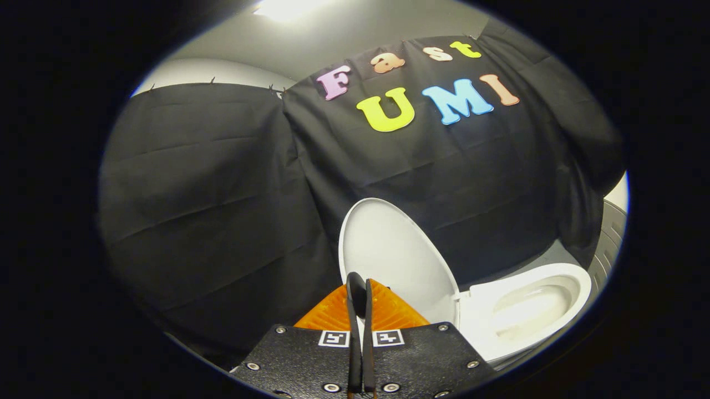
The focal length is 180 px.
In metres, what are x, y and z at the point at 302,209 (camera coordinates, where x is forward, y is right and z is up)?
(1.017, -0.344, -0.017)

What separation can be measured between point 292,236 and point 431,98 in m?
1.158

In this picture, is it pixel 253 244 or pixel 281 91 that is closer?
pixel 253 244

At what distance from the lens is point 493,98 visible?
65.3 cm

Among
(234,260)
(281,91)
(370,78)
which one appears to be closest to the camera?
(234,260)

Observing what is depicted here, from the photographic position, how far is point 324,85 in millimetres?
942

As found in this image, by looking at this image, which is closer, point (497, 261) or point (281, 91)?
point (497, 261)

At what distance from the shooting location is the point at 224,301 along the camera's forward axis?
498mm

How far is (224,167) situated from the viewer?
2.212 ft

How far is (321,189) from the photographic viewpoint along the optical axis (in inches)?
42.00

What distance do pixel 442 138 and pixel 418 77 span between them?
1.576ft

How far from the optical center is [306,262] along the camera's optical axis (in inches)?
36.46

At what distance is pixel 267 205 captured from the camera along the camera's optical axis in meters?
0.842

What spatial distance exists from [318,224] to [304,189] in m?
0.254

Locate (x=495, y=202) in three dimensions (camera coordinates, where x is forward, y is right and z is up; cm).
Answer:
(80.1, 73.1, 2.6)

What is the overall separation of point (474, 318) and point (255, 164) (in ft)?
3.872

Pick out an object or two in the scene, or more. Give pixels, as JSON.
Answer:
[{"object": "toilet lid", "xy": [396, 257]}]

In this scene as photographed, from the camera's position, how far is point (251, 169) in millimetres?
806
